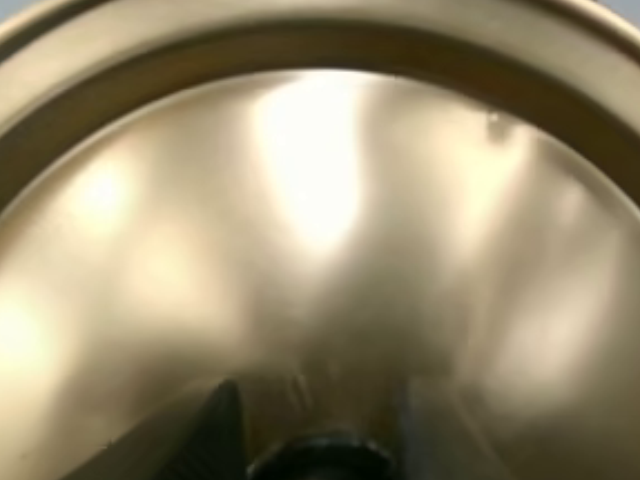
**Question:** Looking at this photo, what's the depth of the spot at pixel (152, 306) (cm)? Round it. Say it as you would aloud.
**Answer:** Fifteen centimetres.

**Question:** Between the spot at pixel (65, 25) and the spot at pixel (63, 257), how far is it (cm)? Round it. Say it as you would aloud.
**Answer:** Four centimetres.

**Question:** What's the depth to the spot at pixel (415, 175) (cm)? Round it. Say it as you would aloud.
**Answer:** Fifteen centimetres.

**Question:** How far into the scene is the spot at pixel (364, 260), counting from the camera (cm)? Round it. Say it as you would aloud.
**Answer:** Fifteen centimetres.

